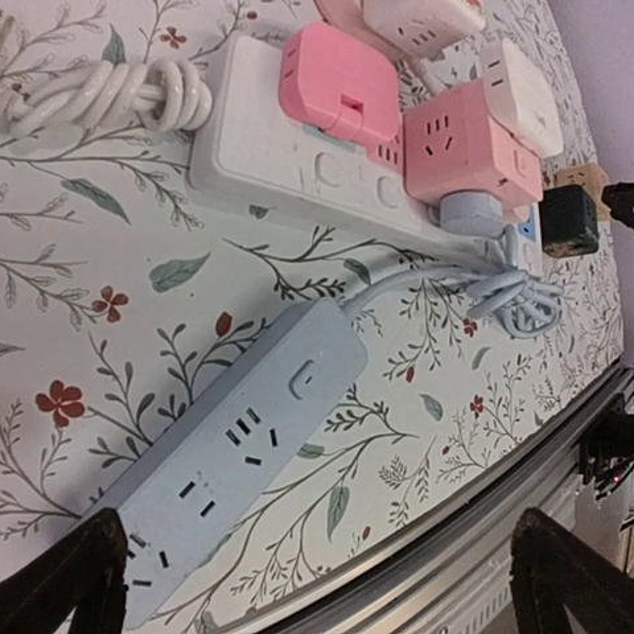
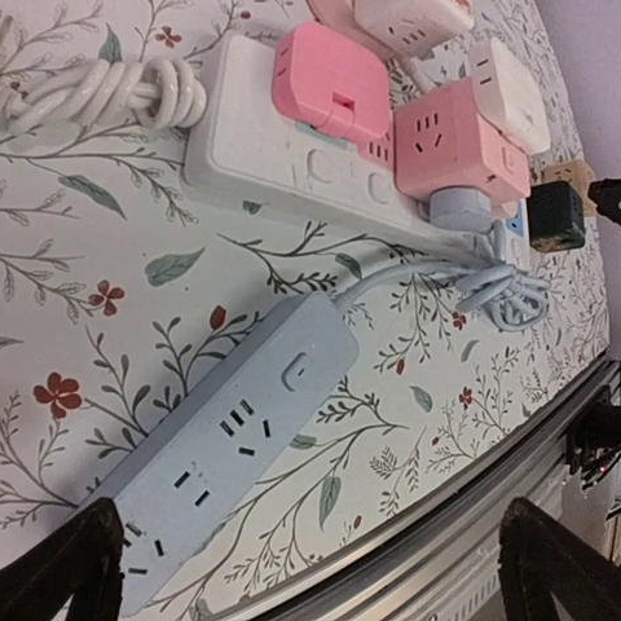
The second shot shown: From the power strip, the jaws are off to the right as seen in the photo.
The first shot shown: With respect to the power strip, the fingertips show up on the right side of the frame.
